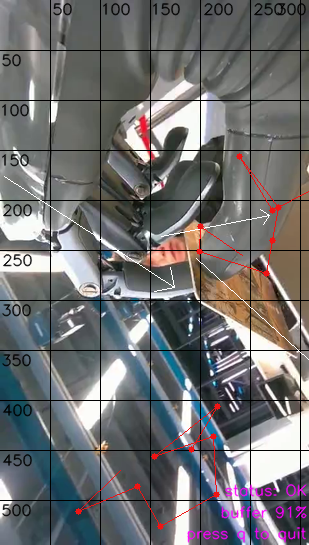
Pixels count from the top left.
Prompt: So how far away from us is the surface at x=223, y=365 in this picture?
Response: Approx. 585 cm

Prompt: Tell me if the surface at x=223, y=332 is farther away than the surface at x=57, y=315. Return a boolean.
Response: True

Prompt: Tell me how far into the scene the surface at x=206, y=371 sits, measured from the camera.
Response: Approx. 587 cm

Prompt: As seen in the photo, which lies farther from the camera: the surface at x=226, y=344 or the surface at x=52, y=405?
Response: The surface at x=226, y=344

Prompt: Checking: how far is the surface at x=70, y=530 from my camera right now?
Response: Approx. 206 cm

